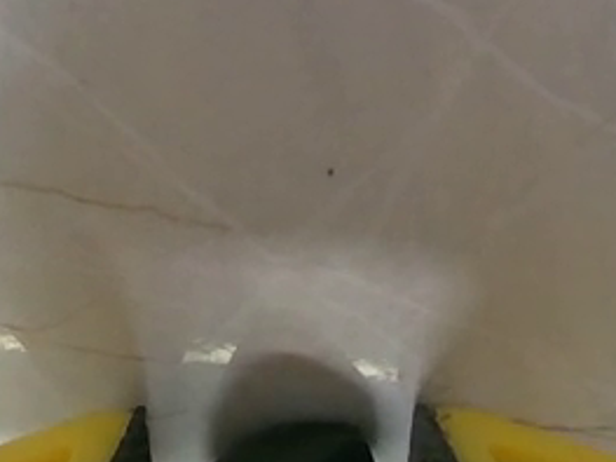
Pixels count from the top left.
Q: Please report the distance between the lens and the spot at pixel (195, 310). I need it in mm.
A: About 85 millimetres.
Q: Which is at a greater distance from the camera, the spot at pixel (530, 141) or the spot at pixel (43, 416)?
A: The spot at pixel (43, 416).
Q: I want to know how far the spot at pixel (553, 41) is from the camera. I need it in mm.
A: About 67 millimetres.
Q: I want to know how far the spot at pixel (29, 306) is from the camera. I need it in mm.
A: About 85 millimetres.
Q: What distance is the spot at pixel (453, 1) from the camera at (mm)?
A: About 65 millimetres.
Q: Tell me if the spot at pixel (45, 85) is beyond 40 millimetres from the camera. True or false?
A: True.
